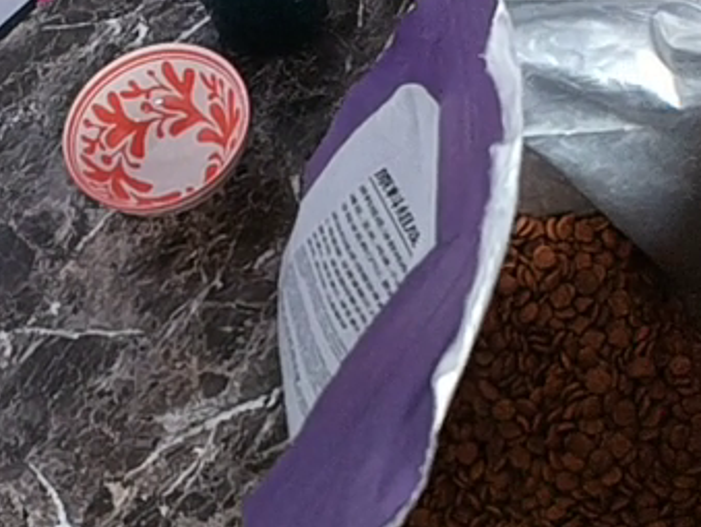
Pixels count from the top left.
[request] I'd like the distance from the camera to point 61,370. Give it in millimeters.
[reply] 405mm
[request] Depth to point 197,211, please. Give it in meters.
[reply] 0.436m
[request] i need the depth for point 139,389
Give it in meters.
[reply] 0.399m
